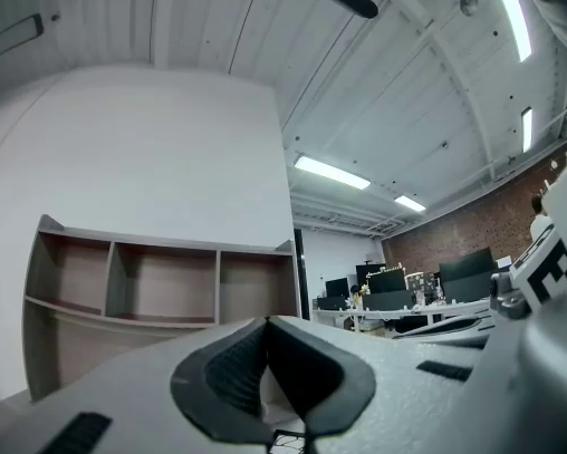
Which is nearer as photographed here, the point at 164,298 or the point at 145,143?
the point at 164,298

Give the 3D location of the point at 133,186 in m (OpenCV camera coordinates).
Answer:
(-0.586, -0.169, 0.512)

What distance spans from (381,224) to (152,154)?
17.972 feet

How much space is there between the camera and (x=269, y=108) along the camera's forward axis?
114.6cm

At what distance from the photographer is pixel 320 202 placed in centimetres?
320.8

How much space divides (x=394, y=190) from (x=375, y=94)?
236.5 centimetres

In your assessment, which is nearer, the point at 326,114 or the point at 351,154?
the point at 326,114

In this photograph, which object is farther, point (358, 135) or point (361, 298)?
point (361, 298)

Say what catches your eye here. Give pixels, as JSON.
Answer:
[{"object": "tile", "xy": [286, 444]}]

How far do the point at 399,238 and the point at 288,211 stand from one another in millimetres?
5566

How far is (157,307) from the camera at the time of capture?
424mm

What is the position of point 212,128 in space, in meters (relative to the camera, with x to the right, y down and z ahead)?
(-0.376, -0.548, 0.810)

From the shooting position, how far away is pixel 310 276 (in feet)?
12.537

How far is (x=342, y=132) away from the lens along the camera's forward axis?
6.429 feet

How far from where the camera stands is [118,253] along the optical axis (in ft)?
1.157

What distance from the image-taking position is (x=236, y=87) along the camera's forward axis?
110.0 centimetres

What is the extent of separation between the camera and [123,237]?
433mm

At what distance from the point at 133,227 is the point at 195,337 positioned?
63.0 centimetres
